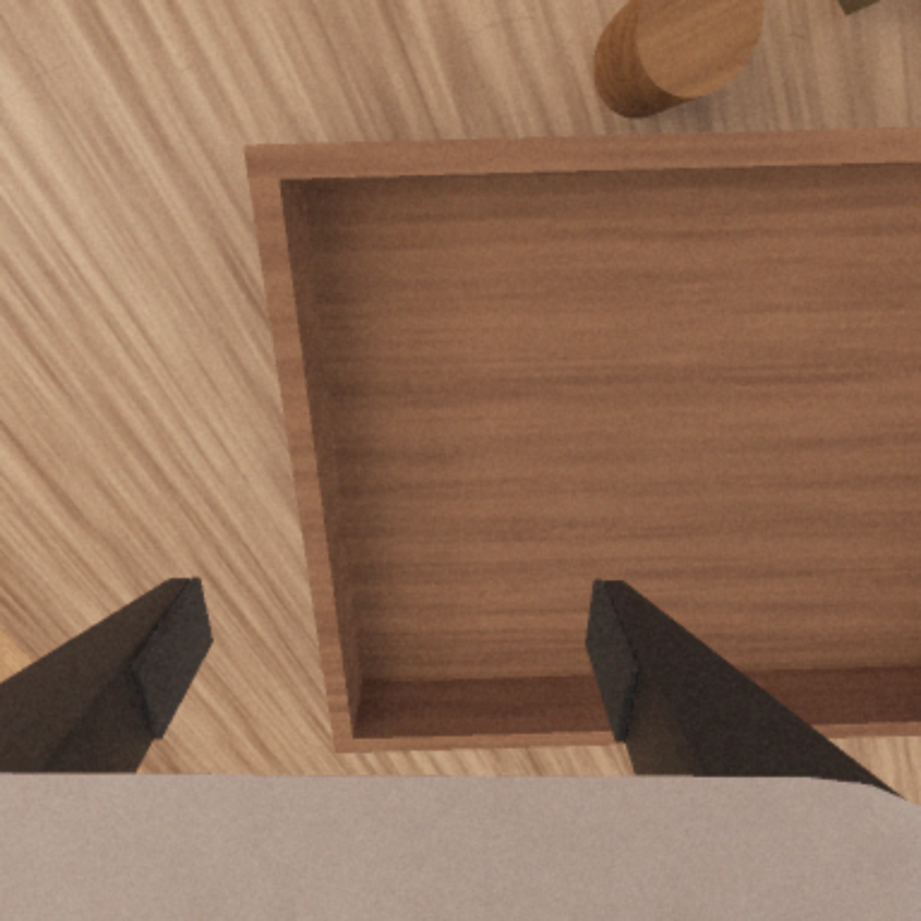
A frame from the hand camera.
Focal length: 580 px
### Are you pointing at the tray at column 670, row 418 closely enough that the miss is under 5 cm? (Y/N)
N

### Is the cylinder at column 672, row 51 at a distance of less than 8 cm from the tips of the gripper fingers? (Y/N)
N

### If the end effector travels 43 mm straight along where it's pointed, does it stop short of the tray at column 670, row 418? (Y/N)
Y

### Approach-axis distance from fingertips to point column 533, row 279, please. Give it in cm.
8.5 cm

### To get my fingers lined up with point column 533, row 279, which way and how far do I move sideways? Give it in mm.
37 mm right

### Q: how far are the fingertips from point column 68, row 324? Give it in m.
0.148 m

